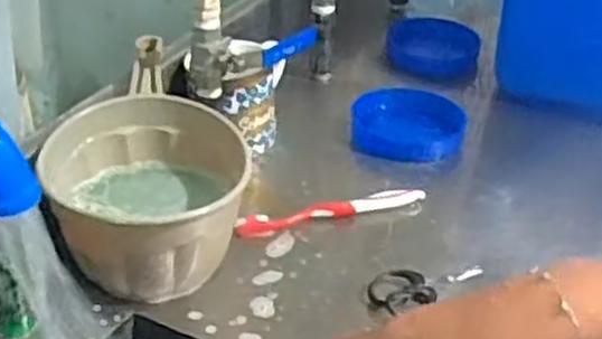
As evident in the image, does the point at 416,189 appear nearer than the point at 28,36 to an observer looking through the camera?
No

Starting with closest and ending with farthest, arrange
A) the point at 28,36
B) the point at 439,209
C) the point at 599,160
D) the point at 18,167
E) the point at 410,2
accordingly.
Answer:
the point at 18,167, the point at 28,36, the point at 439,209, the point at 599,160, the point at 410,2

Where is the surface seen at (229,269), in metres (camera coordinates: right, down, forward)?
(-0.063, 0.088, 0.760)

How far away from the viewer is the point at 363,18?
1.297 metres

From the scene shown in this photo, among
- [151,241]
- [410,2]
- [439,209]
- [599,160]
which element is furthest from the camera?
[410,2]

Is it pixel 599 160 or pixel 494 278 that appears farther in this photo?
pixel 599 160

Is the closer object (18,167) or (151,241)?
(18,167)

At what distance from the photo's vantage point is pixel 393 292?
0.722 m

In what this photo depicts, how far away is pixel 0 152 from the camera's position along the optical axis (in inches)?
10.99

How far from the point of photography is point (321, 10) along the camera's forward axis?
1000 mm

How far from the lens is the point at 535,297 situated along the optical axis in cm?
36.9

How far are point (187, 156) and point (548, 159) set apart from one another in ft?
1.278

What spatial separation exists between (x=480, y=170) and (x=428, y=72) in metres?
0.242

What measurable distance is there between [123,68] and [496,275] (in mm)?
473

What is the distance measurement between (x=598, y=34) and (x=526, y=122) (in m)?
0.124

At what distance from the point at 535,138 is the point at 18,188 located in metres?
0.756

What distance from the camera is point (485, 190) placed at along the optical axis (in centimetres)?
86.9

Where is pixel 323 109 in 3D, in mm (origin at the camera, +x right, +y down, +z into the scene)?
(29, -75, 1077)

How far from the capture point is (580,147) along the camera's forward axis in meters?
0.946

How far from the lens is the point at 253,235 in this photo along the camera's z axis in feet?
2.619

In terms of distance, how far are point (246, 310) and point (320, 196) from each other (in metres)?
0.198

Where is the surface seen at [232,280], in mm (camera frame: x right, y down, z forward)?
(-60, 96, 750)

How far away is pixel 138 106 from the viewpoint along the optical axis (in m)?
0.784
